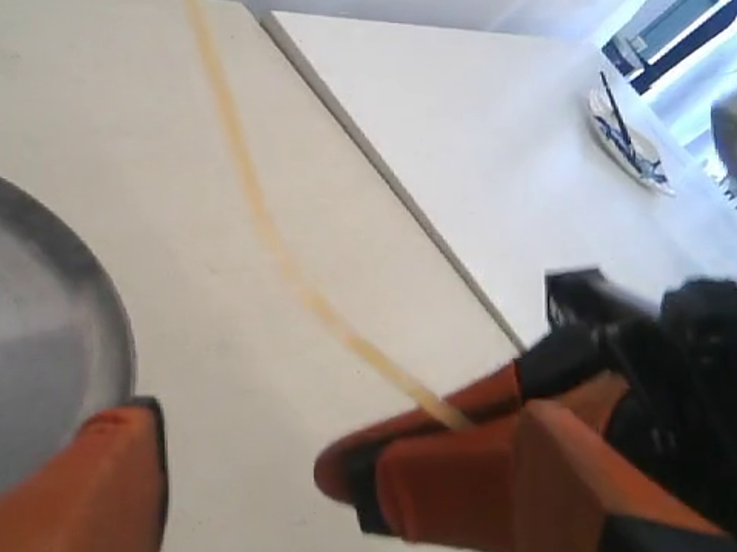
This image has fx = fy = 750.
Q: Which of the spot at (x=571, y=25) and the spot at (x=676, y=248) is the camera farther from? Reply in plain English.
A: Measured from the camera, the farther of the spot at (x=571, y=25) and the spot at (x=676, y=248) is the spot at (x=571, y=25).
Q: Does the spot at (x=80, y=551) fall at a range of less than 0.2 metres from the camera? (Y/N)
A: Y
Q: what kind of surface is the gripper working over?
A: It's working over a plain, pale tabletop.
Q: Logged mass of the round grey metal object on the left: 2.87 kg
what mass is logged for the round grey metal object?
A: 2.87 kg
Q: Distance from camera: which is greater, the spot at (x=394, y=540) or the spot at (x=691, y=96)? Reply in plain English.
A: Of the spot at (x=394, y=540) and the spot at (x=691, y=96), the camera is farther from the spot at (x=691, y=96).
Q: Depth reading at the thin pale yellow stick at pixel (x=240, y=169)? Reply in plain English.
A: The distance between the lens and the thin pale yellow stick at pixel (x=240, y=169) is 0.689 metres.
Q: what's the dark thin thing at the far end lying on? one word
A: Plate
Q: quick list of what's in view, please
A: orange and black gripper, pale yellow strip, round grey metal object, patterned plate, dark thin utensil, white tables
